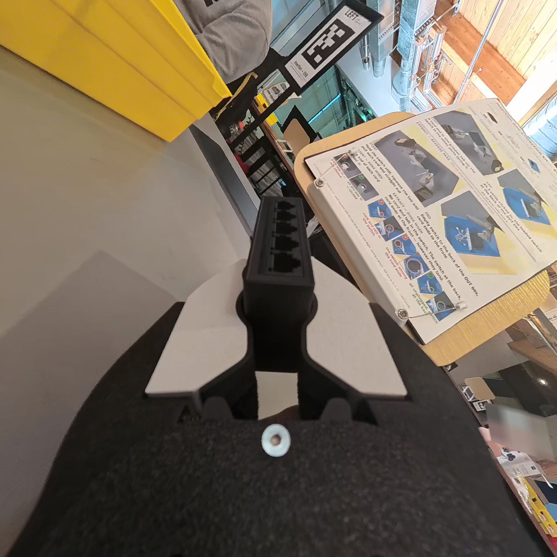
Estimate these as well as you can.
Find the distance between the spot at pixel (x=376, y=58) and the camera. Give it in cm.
422.0 cm
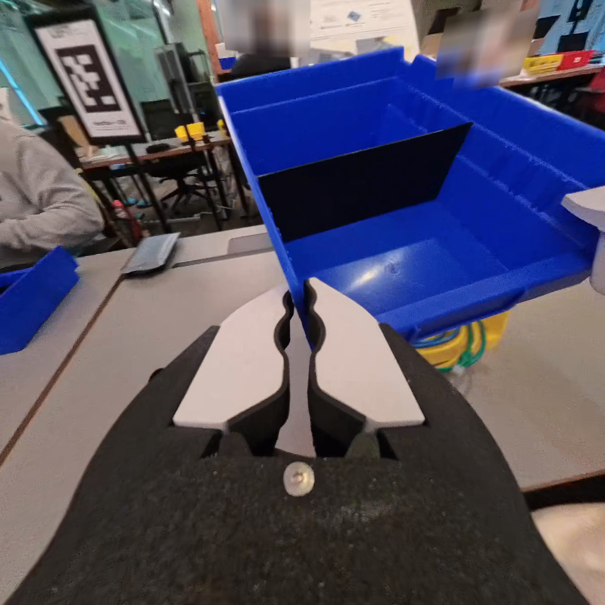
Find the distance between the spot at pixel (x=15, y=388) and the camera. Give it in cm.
44.8 cm
